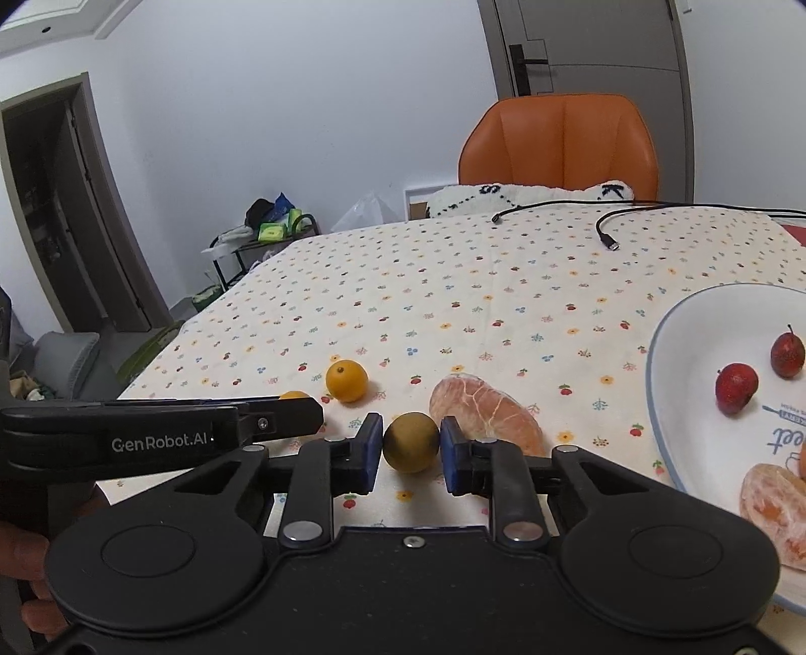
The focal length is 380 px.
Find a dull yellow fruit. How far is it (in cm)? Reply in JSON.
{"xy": [412, 435], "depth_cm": 13.3}
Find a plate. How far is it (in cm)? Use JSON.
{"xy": [720, 326], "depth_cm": 16.3}
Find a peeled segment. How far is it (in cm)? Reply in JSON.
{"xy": [482, 410], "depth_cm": 17.0}
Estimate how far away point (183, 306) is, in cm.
244.6
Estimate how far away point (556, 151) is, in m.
0.768
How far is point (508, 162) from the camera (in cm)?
82.2
